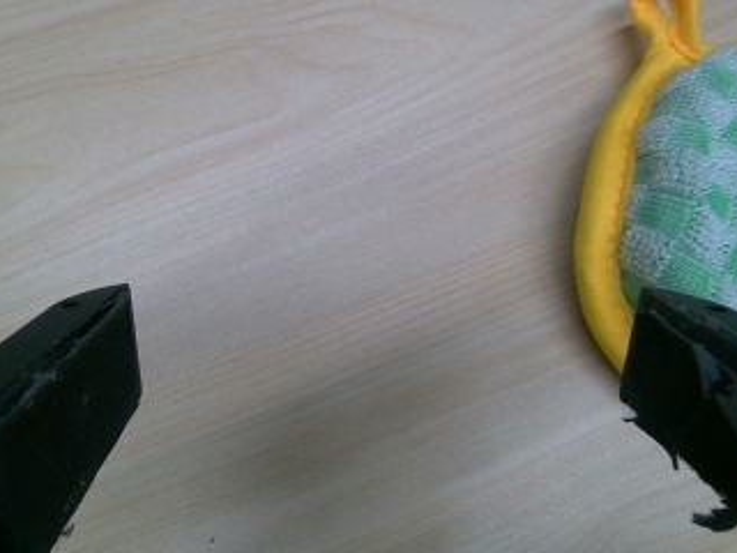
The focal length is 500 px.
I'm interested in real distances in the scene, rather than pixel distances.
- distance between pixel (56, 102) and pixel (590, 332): 17.7 centimeters
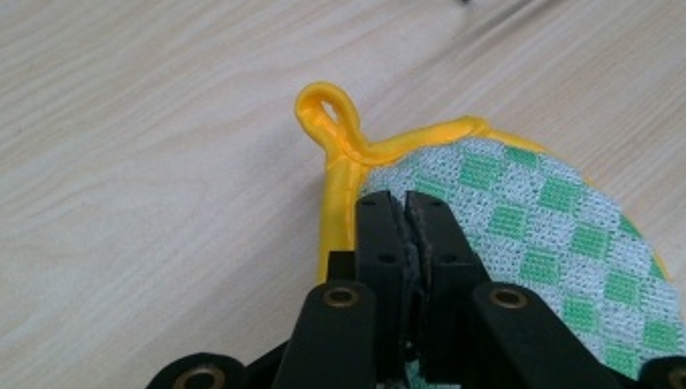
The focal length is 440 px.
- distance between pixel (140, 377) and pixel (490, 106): 15.5 centimeters
